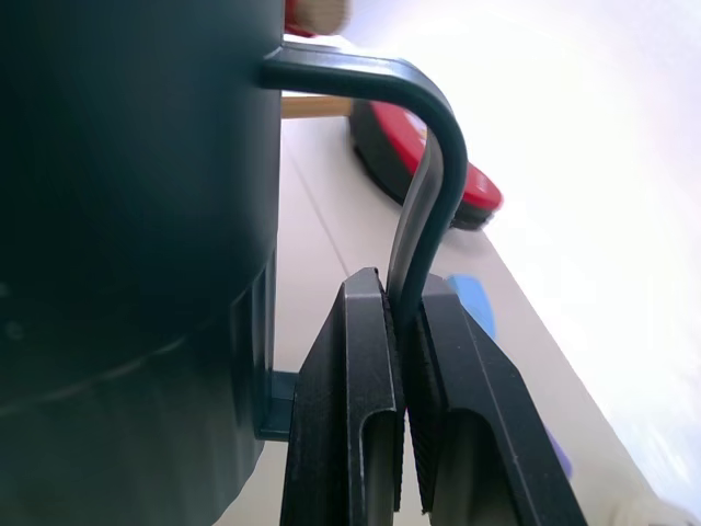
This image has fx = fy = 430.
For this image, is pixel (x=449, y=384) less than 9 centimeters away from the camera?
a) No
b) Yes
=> b) Yes
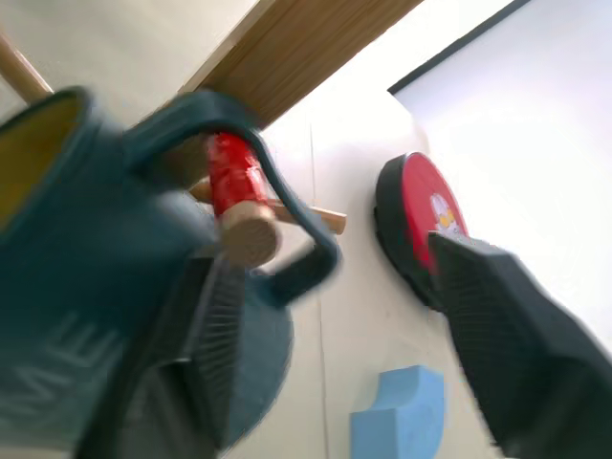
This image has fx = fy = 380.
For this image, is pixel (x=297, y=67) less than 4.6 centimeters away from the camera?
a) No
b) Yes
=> a) No
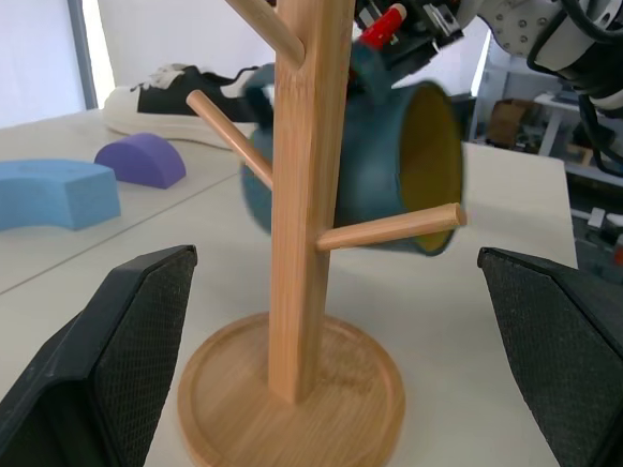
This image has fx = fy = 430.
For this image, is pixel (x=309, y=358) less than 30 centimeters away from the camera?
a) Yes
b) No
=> a) Yes
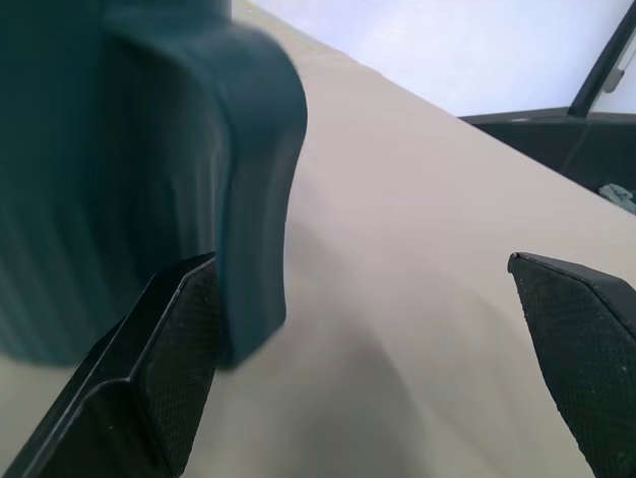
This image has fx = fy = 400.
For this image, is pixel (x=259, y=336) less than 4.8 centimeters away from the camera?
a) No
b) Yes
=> a) No
